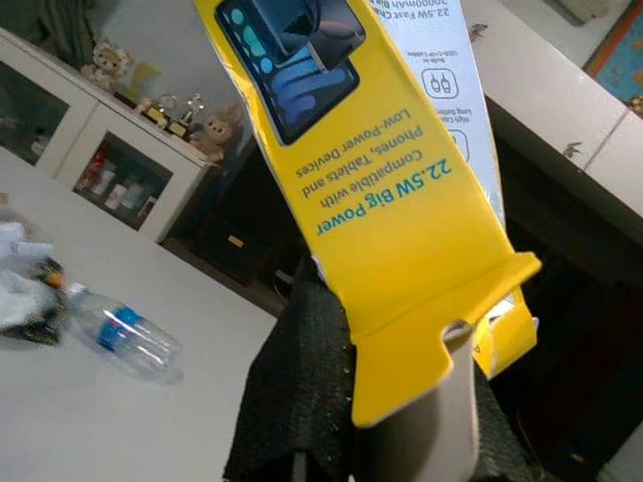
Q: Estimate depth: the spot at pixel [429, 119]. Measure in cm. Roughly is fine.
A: 8 cm.
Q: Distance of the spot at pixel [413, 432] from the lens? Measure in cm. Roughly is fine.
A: 6 cm.
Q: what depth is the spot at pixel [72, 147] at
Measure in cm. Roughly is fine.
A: 119 cm.
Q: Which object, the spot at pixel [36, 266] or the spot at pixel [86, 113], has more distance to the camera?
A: The spot at pixel [86, 113].
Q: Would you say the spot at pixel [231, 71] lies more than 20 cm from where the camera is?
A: No.
